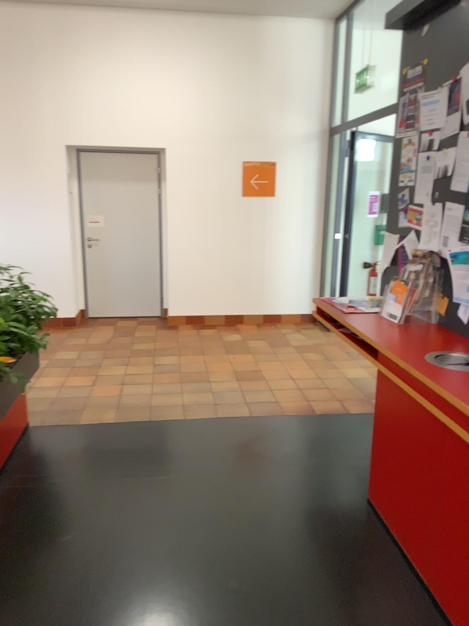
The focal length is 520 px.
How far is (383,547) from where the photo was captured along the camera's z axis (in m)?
2.40

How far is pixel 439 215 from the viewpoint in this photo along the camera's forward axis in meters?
2.95

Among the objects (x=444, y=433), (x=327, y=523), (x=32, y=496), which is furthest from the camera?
(x=32, y=496)

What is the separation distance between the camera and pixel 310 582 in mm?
2188

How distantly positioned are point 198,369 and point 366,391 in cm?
151

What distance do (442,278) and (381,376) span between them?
0.72 m

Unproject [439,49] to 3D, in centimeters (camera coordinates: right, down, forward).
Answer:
(114, -142, 286)

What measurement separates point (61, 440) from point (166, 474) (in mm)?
824

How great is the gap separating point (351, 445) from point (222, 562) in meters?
1.37

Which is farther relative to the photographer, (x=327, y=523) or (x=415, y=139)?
(x=415, y=139)

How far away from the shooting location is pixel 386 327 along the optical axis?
2.85 metres

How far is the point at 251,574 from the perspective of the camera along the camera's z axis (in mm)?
2219

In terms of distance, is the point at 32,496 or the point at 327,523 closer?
the point at 327,523

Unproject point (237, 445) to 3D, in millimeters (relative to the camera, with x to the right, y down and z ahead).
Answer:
(22, 897, 3346)

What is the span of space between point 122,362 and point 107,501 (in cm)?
227

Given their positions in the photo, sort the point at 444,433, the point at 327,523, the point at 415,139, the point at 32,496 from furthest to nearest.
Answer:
the point at 415,139, the point at 32,496, the point at 327,523, the point at 444,433

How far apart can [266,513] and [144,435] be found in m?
1.15

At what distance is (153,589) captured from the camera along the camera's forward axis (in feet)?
6.99

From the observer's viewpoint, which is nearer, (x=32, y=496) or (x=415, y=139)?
(x=32, y=496)

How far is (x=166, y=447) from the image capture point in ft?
10.8

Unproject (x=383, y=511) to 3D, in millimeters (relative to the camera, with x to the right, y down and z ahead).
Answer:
(738, 1007, 2547)

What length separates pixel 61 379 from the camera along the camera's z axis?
4391 mm

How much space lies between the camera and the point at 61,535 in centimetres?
244
